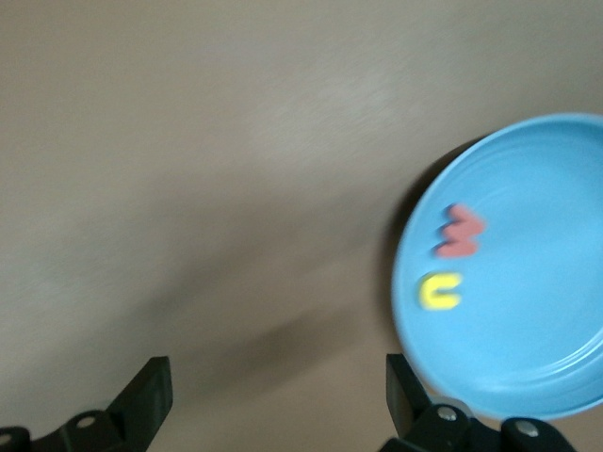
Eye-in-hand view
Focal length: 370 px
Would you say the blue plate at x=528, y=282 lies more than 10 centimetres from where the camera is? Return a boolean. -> true
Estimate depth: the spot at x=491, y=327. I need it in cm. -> 25.1 centimetres
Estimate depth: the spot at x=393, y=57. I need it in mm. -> 223 millimetres
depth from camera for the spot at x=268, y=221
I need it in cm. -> 23.4 centimetres
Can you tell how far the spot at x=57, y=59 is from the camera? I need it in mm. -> 210 millimetres
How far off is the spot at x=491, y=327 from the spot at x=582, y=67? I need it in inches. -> 7.1 inches
